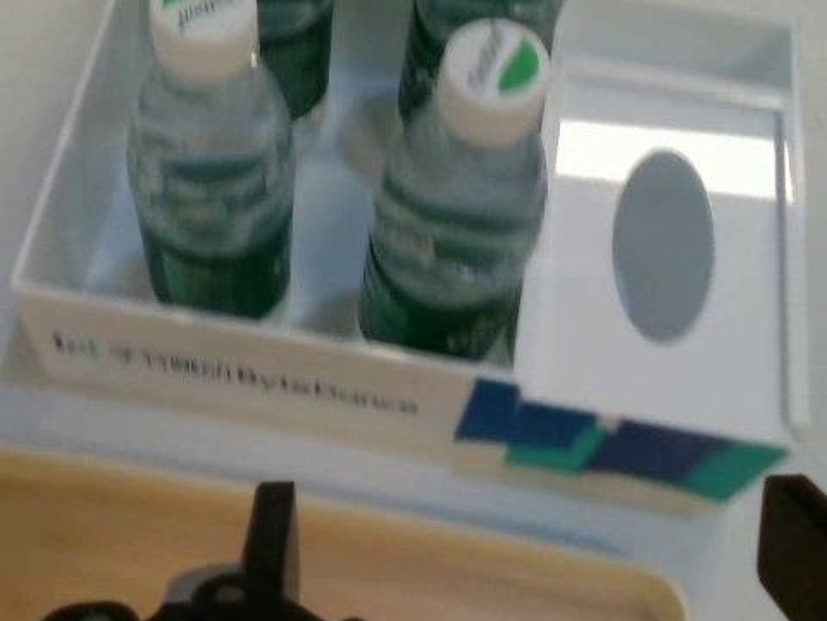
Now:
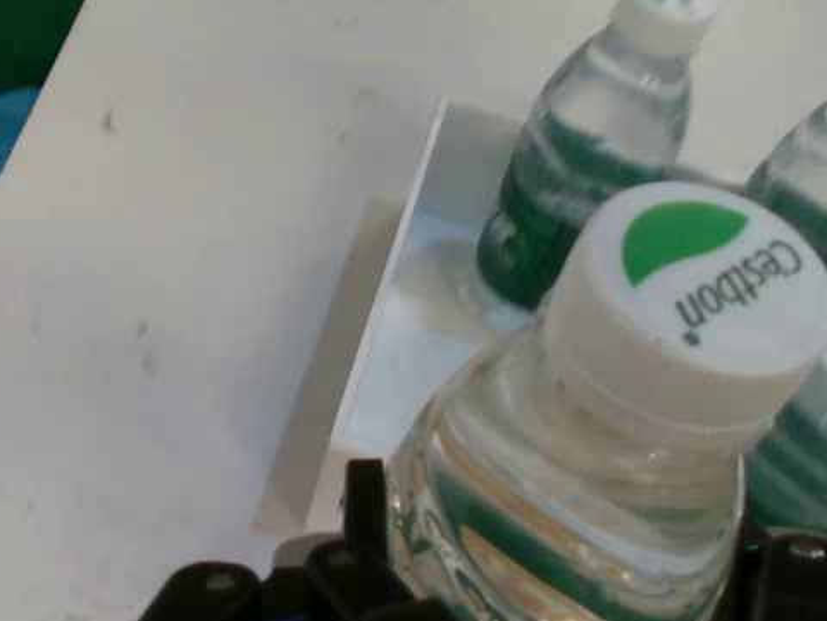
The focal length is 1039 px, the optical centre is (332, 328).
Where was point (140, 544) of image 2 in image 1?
out of view
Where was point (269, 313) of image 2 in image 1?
[16, 164]
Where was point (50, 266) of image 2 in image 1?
out of view
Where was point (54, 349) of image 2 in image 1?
out of view
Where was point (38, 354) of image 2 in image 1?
out of view
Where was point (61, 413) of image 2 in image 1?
out of view
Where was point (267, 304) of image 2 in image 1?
[14, 156]
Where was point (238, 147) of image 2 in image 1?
out of view
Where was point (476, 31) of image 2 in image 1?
out of view
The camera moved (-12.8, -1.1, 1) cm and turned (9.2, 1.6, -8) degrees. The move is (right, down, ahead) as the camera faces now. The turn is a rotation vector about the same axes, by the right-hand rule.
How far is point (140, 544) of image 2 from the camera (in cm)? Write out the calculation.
In image 1: out of view, so can't triangulate
Depth by eye ~ 42.3 cm
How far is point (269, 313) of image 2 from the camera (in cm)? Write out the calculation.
In image 1: (16, 164)
Lens distortion: small
Without the rotation = (16, 164) rotated by (-9.2, -1.6, 8) degrees = (4, 287)
Disparity in x = 4 - 269 = -265 px
Pixels from centre = 4 - 332 = -328 px
Depth = (focal length * move right - pixels from centre * move ahead) / disparity = (1039 * (-12.8) - (-328) * 1) / (-265) = (-13299.2 - (-328)) / (-265) = -12971.2 / (-265) = 48.9 cm
